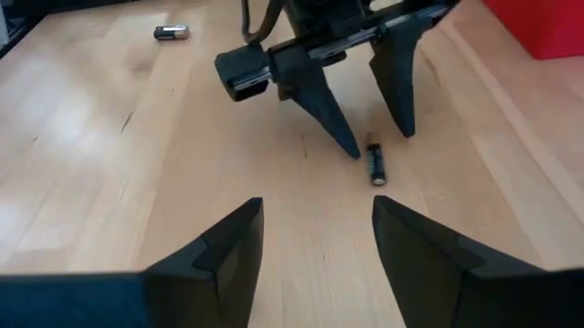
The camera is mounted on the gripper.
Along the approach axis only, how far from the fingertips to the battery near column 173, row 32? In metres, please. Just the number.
0.296

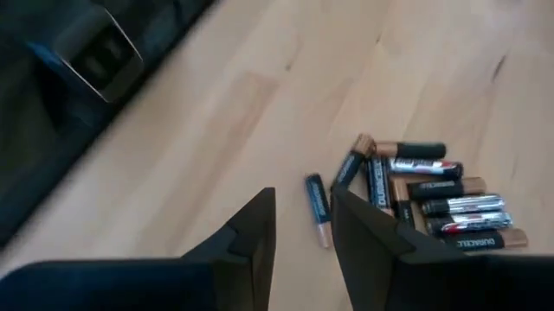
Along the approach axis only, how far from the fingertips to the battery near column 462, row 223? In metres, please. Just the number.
0.040

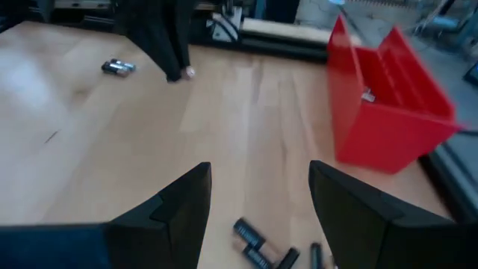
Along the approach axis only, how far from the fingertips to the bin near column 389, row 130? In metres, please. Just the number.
0.153

